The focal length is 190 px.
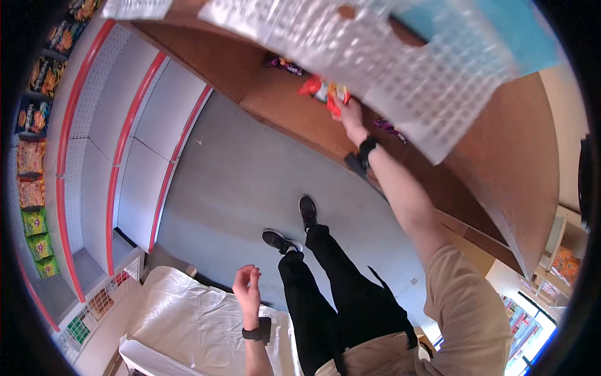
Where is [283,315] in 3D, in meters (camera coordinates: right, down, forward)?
(-0.120, 0.931, 1.114)

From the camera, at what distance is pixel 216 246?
1.109 m

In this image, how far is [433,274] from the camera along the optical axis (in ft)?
0.643

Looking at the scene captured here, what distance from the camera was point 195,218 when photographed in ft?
3.623

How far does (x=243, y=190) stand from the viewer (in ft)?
3.605

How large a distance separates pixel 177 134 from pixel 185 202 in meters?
0.457

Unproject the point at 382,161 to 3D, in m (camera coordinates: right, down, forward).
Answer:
(0.166, -0.042, 0.366)

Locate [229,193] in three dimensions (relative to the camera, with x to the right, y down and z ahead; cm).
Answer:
(-42.3, 6.5, 110.0)

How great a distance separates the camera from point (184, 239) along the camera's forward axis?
1106mm

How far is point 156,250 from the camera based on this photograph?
1.100m

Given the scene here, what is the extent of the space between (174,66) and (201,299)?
1.402 metres

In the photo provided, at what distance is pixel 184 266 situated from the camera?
109.4 centimetres

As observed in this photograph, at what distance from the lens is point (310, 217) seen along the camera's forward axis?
1.112 m

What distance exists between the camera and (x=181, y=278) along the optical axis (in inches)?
36.64
